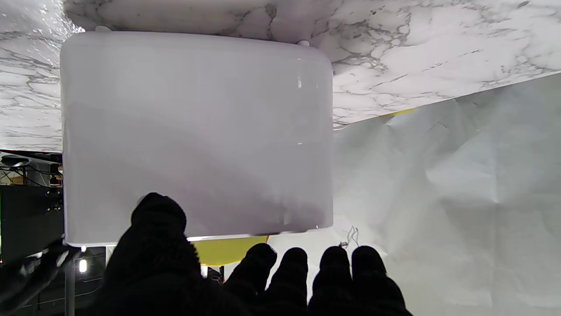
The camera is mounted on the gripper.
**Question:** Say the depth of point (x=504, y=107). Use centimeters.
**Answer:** approximately 55.3cm

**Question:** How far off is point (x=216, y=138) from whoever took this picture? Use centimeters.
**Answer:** approximately 17.5cm

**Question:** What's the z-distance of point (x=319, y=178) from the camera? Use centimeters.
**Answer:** approximately 19.5cm

